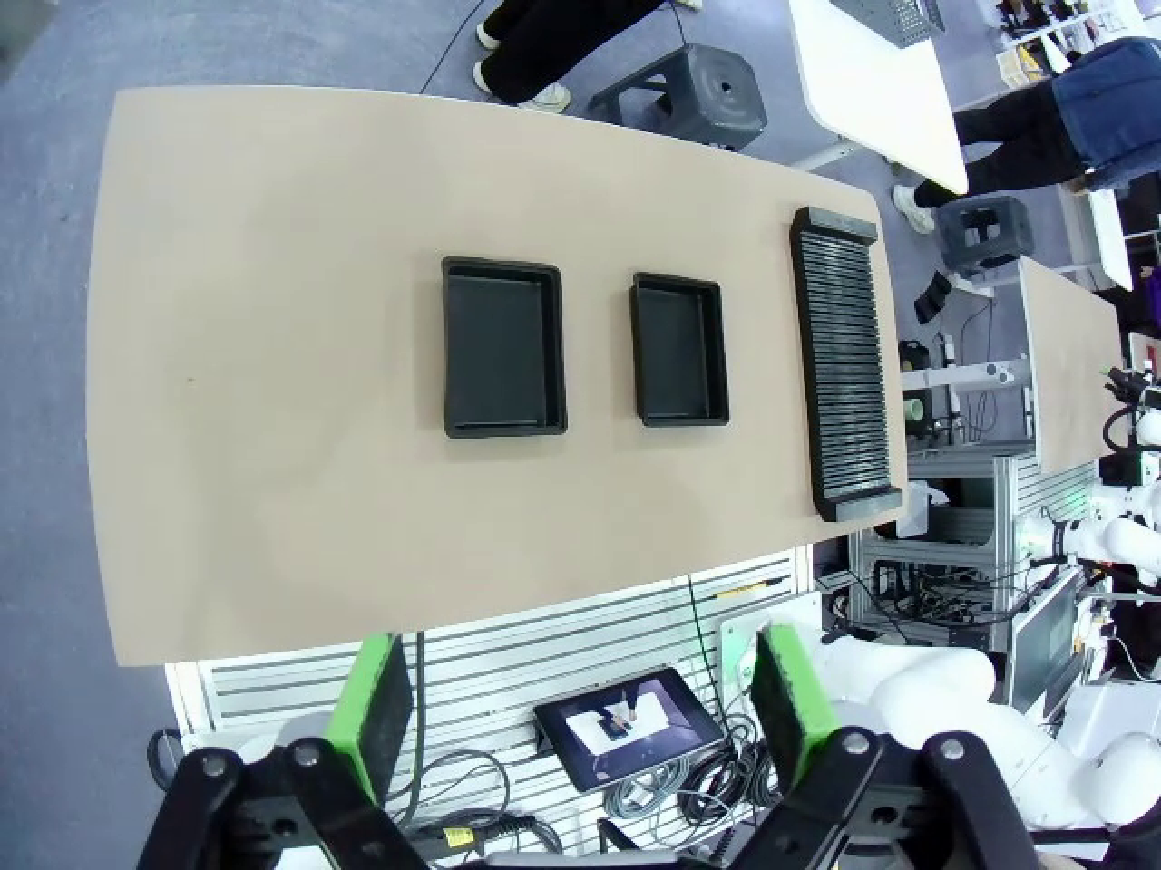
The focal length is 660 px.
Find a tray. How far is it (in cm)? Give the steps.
Location: (501, 307)
Edges: (447, 348), (562, 346)
Size in pixels = sqrt((562 - 447)^2 + (348 - 346)^2) = 115 px
Physical size: about 12.8 cm
Depth = focal length * physical size / size in pixels = 660 * 12.8 / 115 = 73.5 cm
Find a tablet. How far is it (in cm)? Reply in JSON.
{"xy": [614, 733], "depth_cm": 85.1}
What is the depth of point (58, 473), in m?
1.111
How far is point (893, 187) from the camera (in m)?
2.623
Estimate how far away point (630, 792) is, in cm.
93.2
